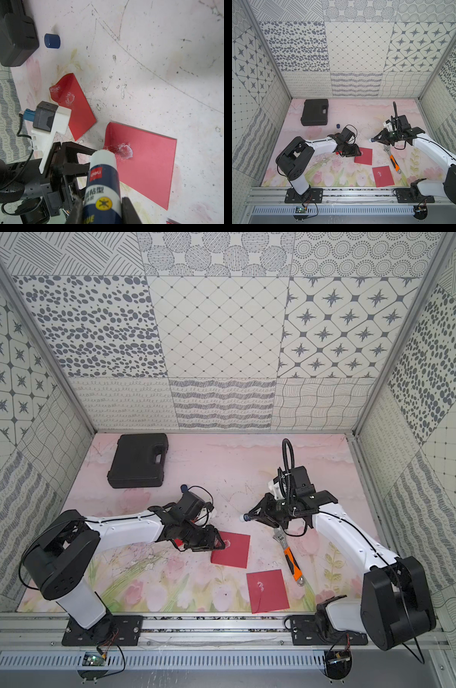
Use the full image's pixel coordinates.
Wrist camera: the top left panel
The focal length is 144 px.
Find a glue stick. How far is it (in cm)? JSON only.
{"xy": [102, 176], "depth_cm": 9.7}
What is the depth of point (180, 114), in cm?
17.0
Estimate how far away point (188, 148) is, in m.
0.174
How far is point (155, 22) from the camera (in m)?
0.165
